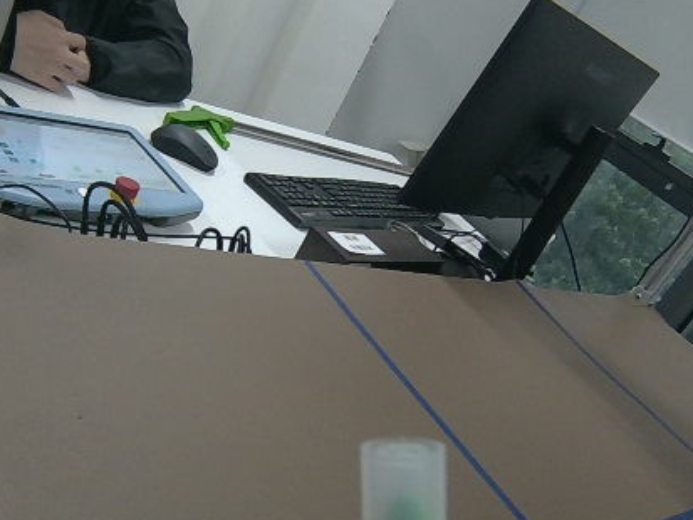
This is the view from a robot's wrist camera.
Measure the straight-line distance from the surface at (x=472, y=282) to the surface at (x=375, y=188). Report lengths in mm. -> 504 mm.
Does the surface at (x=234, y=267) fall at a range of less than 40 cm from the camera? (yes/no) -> No.
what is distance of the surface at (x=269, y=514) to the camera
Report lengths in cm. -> 48.5 cm.
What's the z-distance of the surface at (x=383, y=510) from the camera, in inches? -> 5.6 in.
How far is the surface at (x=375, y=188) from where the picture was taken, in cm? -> 150.2 cm.
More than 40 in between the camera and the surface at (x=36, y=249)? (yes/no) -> No.
